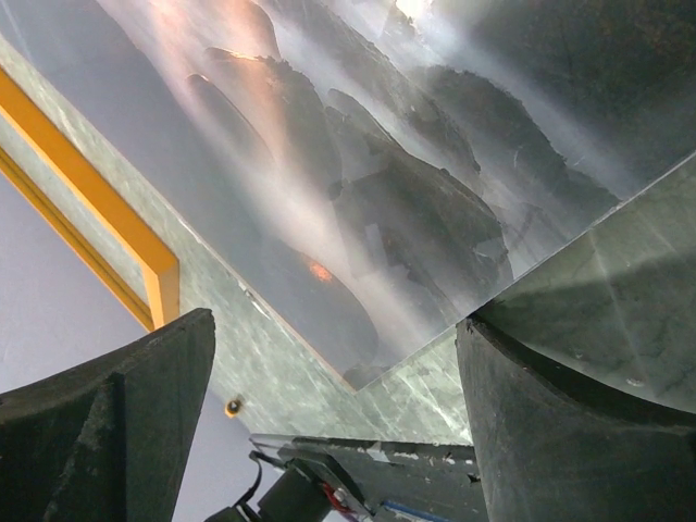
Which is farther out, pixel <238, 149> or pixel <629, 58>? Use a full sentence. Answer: As for pixel <238, 149> and pixel <629, 58>, the farther away is pixel <238, 149>.
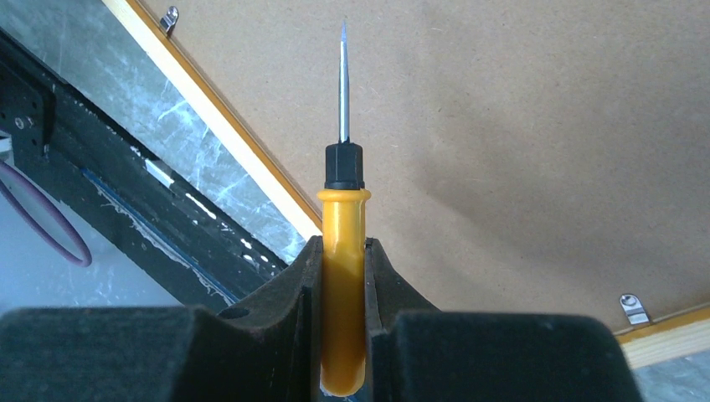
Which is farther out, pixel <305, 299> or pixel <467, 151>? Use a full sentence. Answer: As for pixel <305, 299> and pixel <467, 151>, the farther away is pixel <467, 151>.
